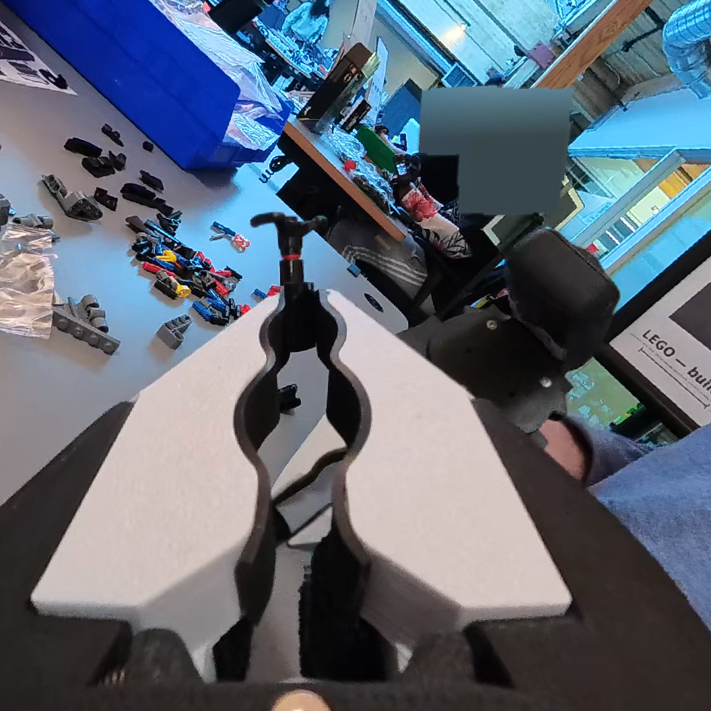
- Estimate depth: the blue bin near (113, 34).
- about 50.5 cm
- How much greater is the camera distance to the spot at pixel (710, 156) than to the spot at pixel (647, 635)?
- about 447.4 cm
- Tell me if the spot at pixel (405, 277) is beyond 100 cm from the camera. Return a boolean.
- true
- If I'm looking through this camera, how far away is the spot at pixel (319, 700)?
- about 5.1 cm
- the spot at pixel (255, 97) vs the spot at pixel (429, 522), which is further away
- the spot at pixel (255, 97)
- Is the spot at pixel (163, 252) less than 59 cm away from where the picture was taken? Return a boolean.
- true
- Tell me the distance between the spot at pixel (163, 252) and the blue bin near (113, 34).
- about 28.8 cm
